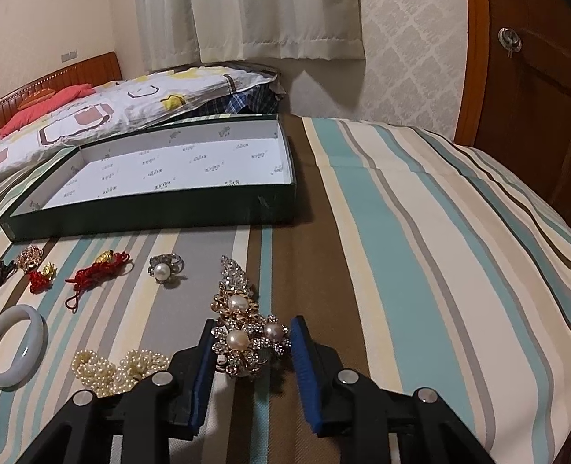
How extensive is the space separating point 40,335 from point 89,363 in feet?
0.191

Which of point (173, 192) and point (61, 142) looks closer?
point (173, 192)

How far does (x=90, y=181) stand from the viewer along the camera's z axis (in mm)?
289

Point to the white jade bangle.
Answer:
(14, 347)

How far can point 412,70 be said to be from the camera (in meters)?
0.660

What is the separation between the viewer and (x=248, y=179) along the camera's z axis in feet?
0.880

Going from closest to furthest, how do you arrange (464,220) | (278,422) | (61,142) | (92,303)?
(278,422) → (92,303) → (464,220) → (61,142)

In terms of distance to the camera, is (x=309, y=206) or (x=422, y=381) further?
(x=309, y=206)

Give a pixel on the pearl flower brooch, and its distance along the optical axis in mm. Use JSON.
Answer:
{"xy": [246, 338], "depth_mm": 103}

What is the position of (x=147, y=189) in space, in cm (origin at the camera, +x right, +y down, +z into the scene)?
(-14.6, -4.9, 26.0)

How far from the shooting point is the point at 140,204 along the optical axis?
18.7 centimetres

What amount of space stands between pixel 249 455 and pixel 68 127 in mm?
926

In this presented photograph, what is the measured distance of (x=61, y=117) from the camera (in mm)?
665

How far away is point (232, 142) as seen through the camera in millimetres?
358

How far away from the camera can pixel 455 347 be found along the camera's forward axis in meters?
0.125

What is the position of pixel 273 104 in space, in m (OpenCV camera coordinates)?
(-0.039, -0.539, 1.045)

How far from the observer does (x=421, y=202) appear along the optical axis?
24.7 centimetres

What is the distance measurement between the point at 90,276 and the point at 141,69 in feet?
8.119

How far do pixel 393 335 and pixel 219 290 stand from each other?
4.19 inches
